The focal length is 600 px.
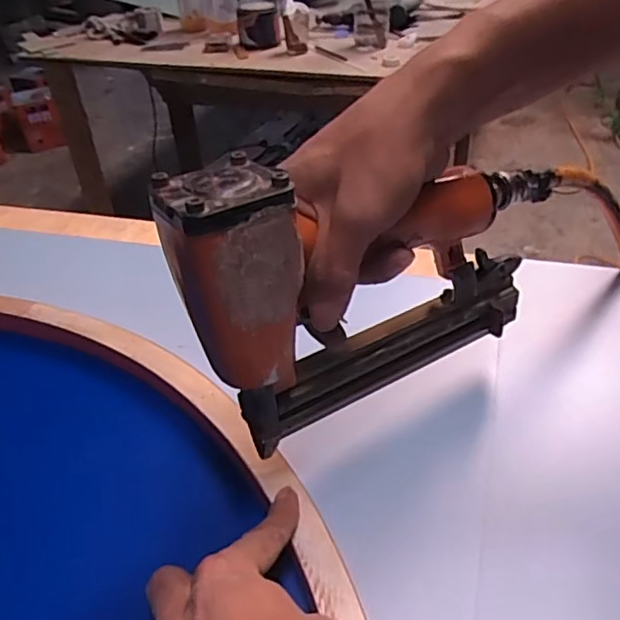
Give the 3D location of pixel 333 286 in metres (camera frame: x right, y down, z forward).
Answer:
(0.012, -0.012, 0.307)

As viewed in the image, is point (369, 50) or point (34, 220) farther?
point (369, 50)

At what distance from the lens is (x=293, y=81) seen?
1460mm

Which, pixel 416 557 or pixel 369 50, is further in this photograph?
pixel 369 50

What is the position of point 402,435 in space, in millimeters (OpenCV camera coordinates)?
(66, 90, 433)

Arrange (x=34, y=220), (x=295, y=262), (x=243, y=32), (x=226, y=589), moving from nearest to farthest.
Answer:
(x=226, y=589)
(x=295, y=262)
(x=34, y=220)
(x=243, y=32)

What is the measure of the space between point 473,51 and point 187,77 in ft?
4.41

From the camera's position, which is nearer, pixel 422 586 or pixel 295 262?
pixel 295 262

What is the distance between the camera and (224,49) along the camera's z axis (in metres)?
1.57

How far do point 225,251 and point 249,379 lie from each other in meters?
0.08

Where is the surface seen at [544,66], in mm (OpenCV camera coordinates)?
(124, -128, 319)

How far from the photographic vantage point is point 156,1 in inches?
75.78

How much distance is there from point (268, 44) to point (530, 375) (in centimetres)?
134.5

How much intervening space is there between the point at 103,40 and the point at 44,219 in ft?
3.82

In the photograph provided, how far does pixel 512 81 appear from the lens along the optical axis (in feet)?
1.04

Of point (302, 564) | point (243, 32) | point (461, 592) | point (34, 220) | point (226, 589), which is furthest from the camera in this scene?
point (243, 32)

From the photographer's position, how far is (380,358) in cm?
37.8

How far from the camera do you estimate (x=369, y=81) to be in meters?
1.41

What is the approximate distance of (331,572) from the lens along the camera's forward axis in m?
0.33

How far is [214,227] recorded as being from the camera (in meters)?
0.26

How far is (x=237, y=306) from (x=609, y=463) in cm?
32.1

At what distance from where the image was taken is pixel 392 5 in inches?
63.55

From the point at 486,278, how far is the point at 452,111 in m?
0.14
